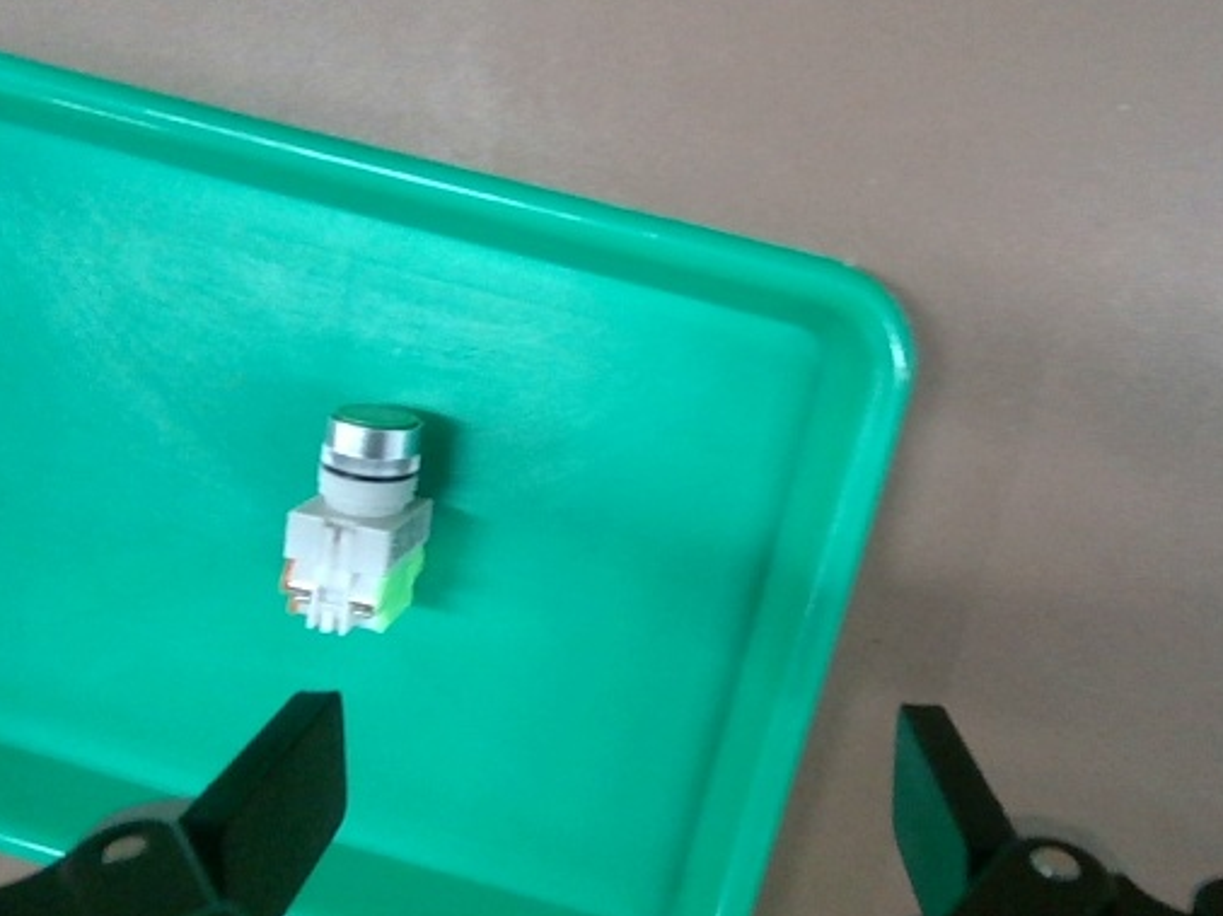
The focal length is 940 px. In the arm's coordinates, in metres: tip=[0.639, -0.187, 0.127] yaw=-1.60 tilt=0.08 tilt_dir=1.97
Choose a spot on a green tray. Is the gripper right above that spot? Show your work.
Green tray: at (148, 283)
Spot straight below the gripper: (677, 552)
Error right in the picture ≈ -0.165 m
Error up in the picture ≈ 0.085 m
Picture right, in the arm's axes = (cos(yaw), sin(yaw)) = (cos(-1.60), sin(-1.60)) = (-0.029, -1.000)
Picture up, in the arm's axes = (-sin(yaw), cos(yaw)) = (1.000, -0.029)
Move = error right × picture right + error up × picture up = -0.165 × (-0.029, -1.000) + 0.085 × (1.000, -0.029) = (0.090, 0.163) m
Target = tip + move = (0.639, -0.187) + (0.090, 0.163) = (0.729, -0.024) m
Distance to move = √(0.090² + 0.163²) = 0.186 m
Lined up (within 0.02 m)? 0.186 ≥ 0.02, so no
